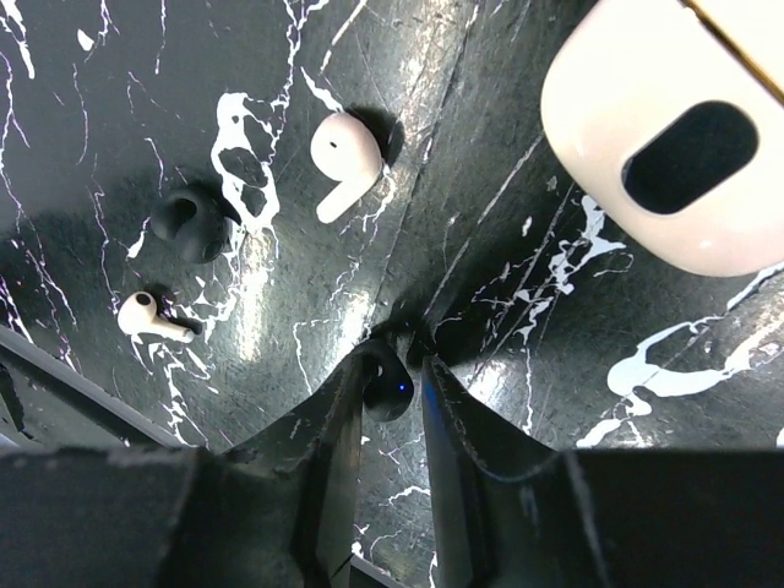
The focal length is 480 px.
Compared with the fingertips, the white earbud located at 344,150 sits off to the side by 1 cm left.
